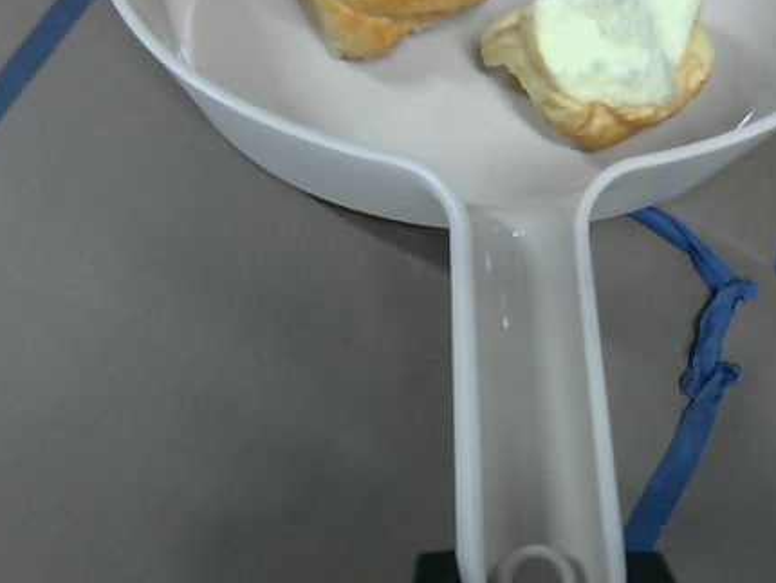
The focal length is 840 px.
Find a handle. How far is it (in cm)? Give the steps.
Position in the image: (531, 412)
Edge pixels: (457, 481), (612, 469)
Size in pixels = √((612 - 457)² + (481 - 469)²) = 155 px
Physical size ≈ 2.7 cm
Depth = focal length × physical size / size in pixels = 840 × 2.7 / 155 = 14.6 cm
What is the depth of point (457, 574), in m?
0.138
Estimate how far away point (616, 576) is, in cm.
13.7
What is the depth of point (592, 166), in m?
0.251
